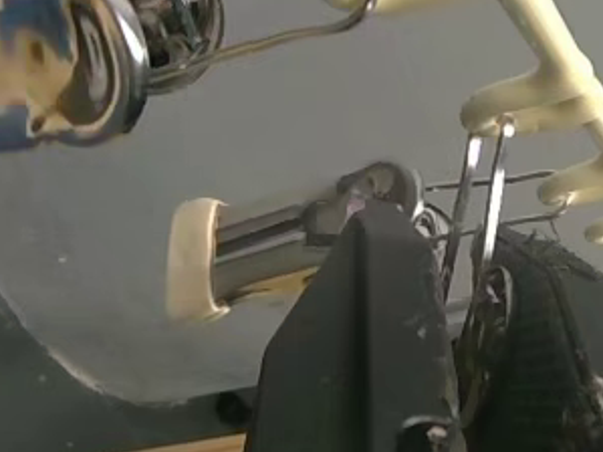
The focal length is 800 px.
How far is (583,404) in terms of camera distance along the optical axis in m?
0.065

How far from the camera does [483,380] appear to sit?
85mm

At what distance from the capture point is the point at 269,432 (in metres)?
0.069

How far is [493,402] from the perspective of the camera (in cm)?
8.2

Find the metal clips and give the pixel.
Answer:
(472,222)

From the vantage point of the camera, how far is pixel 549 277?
0.260 ft

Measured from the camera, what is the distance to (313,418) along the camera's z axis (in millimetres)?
67
